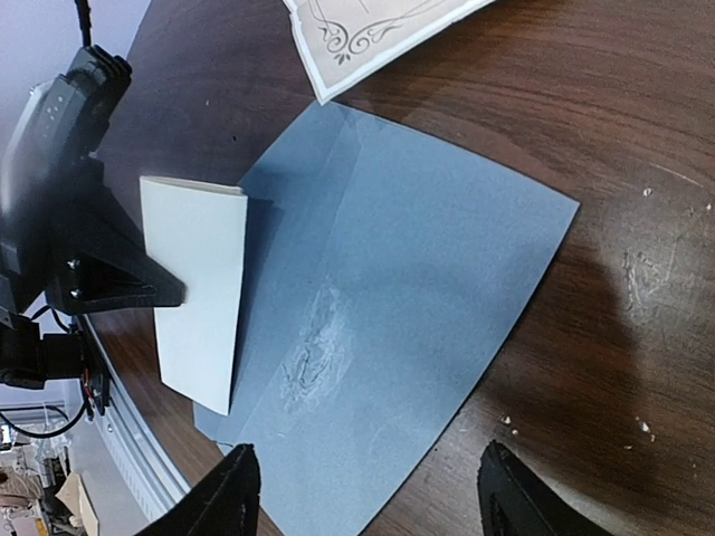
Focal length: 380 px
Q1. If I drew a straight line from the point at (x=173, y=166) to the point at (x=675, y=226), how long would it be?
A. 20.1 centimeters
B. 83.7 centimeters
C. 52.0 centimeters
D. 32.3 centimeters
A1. D

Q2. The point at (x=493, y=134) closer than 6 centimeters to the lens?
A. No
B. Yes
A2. A

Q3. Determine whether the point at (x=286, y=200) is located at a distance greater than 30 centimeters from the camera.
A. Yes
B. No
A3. B

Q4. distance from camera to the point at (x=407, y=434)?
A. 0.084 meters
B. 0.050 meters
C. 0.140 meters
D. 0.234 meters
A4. C

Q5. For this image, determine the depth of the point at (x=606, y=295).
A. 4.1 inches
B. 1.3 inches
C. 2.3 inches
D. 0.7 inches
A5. A

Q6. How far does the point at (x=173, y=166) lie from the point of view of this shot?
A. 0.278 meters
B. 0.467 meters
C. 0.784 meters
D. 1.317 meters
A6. A

